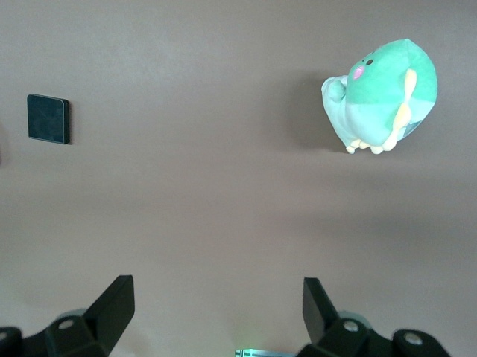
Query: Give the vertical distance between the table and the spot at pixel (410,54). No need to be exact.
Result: 17 cm.
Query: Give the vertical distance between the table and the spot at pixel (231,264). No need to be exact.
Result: 0 cm.
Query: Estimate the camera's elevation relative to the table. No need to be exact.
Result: 53 cm.
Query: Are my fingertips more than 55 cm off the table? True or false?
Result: False.
